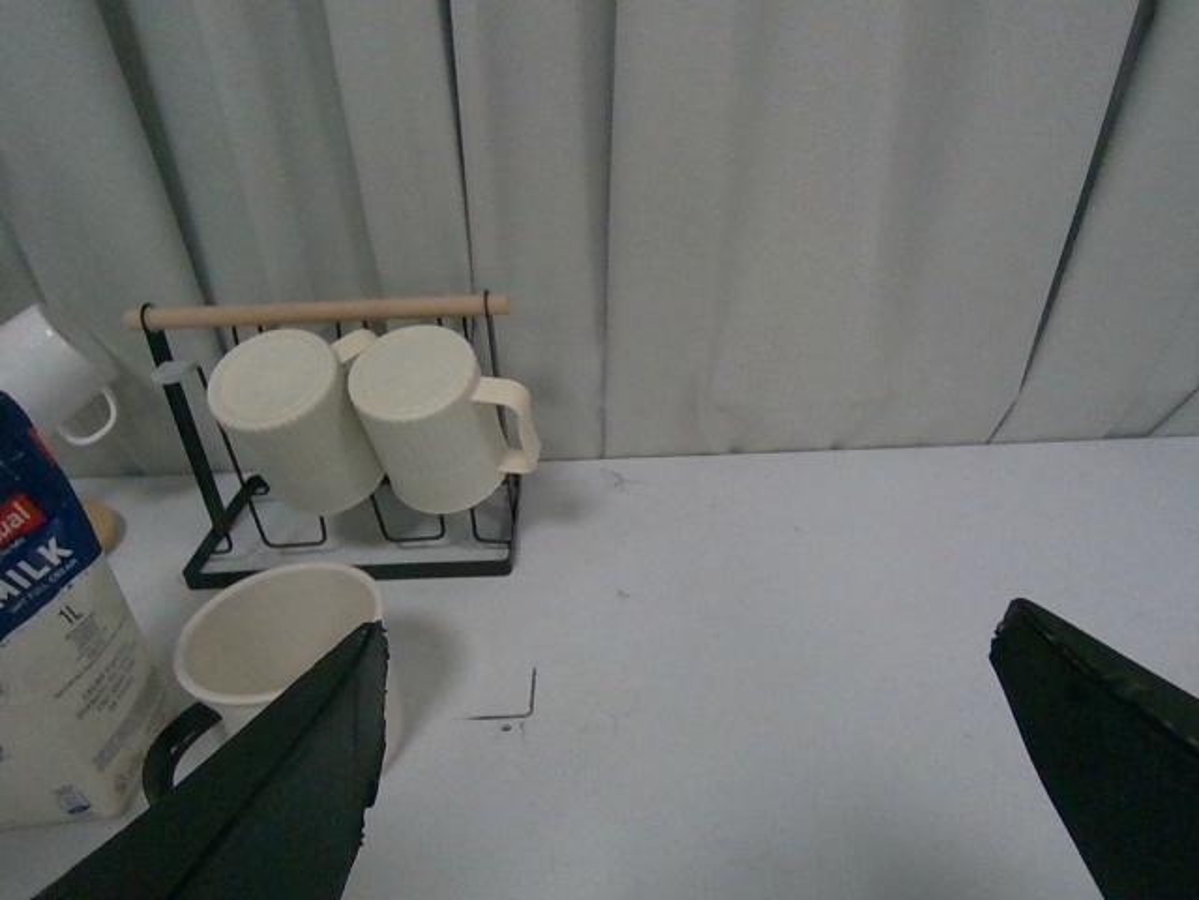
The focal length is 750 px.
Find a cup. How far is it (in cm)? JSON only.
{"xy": [422, 394], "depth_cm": 41.3}
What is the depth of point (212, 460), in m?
0.589
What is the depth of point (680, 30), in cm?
44.0
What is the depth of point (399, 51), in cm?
43.6
